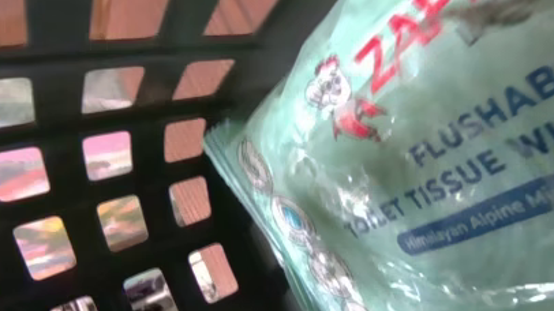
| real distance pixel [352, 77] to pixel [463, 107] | 1.9 cm |
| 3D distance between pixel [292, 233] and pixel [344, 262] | 1.5 cm |
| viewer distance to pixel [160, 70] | 10.9 cm |
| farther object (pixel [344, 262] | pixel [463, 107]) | pixel [344, 262] |
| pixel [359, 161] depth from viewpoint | 7.6 cm |
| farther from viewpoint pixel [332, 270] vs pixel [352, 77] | pixel [332, 270] |
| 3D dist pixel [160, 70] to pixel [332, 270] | 6.1 cm |
